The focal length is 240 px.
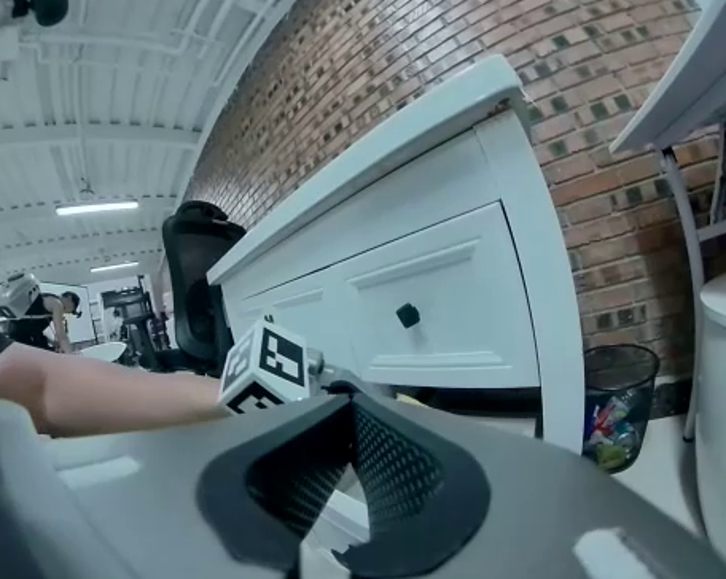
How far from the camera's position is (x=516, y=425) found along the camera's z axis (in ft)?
0.94

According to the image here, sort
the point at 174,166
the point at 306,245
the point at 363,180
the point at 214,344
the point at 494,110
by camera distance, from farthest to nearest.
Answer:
1. the point at 174,166
2. the point at 214,344
3. the point at 306,245
4. the point at 363,180
5. the point at 494,110

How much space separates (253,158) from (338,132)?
80.7 cm

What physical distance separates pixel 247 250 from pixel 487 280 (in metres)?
0.53

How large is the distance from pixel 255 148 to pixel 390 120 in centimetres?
150.7

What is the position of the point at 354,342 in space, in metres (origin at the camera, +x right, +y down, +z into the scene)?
(-0.015, 0.094, 0.419)

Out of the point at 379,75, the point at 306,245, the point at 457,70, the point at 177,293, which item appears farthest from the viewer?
the point at 177,293

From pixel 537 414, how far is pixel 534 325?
0.16 meters

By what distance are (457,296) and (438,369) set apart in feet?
0.35

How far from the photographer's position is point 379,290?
0.36 m

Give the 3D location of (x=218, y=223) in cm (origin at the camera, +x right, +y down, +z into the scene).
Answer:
(-68.0, -31.0, 100.2)

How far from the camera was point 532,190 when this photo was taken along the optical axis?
20.8 cm

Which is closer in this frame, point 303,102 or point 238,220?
point 303,102

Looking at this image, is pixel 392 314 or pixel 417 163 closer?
pixel 417 163

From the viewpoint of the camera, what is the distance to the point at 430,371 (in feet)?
1.07

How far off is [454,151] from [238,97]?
6.950ft

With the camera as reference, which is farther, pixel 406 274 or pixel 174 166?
pixel 174 166

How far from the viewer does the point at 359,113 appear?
0.83m

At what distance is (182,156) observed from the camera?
8.037 ft

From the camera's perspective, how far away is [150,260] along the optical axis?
370.4cm

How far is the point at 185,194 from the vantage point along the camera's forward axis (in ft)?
9.02

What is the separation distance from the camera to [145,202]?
2941 mm

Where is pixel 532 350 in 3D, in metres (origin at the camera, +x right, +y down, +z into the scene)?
(0.190, 0.070, 0.237)
